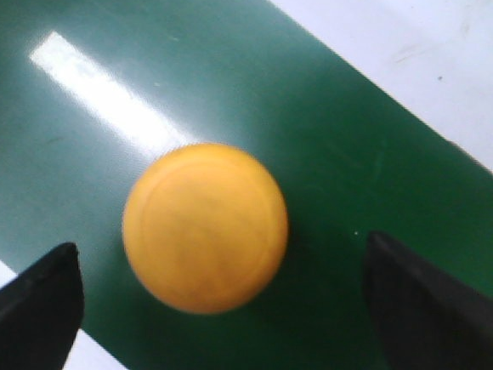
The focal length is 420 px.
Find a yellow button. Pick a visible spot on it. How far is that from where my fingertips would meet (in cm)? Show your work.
Where the fingertips would meet: at (229, 271), depth: about 11.7 cm
Yellow button: at (205, 217), depth: about 11.1 cm
Ahead = object depth - fingertip depth = 11.1 - 11.7 = -0.6 cm
Right of the fingertips: about -0.6 cm
Down from the fingertips: about -1.6 cm
Distance = sqrt(ahead^2 + right^2 + down^2) = sqrt((-0.6)^2 + (-0.6)^2 + (-1.6)^2) = 1.8 cm
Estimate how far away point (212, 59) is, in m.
0.17
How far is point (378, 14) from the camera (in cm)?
24.8
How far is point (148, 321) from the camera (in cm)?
16.4
